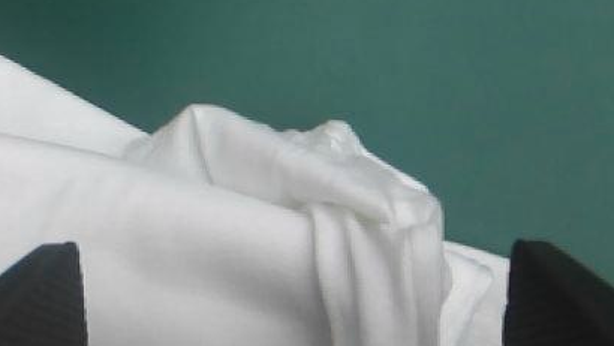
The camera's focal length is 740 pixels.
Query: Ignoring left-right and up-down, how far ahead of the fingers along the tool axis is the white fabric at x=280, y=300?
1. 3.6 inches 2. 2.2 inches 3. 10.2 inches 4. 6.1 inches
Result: 2. 2.2 inches
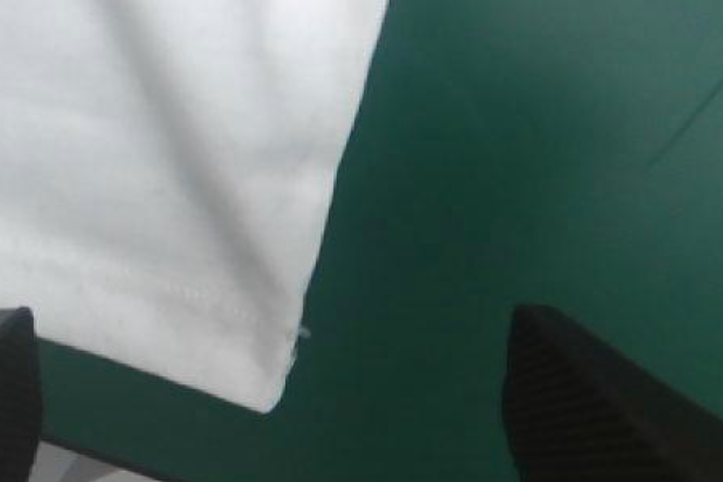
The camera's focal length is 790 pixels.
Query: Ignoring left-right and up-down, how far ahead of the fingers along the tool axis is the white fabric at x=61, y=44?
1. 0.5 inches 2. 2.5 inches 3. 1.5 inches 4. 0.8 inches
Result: 2. 2.5 inches
